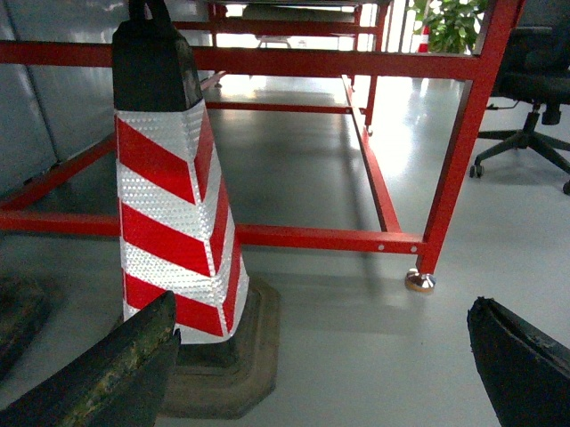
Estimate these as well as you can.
Operator: Please tell me the depth of the point at <56, 379> as seen from the camera.
(A) 22 mm
(B) 47 mm
(C) 32 mm
(D) 69 mm
Robot: D
Operator: Please report the distance between the lens and the point at <140, 295>.
(A) 874 mm
(B) 602 mm
Robot: B
Operator: How far does the point at <56, 379> sit from the point at <225, 366>?
(A) 653 mm
(B) 364 mm
Robot: A
Operator: I'd like the distance from the camera to the point at <146, 177>.
(A) 261 mm
(B) 514 mm
(C) 67 mm
(D) 132 mm
Robot: B
Operator: quick check: the point at <41, 357> or the point at <505, 381> closer to cam?
(A) the point at <505, 381>
(B) the point at <41, 357>
Robot: A
Operator: how far between the point at <52, 128> and the point at <140, 295>
(A) 443 mm
(B) 289 mm
(C) 1041 mm
(D) 679 mm
Robot: C
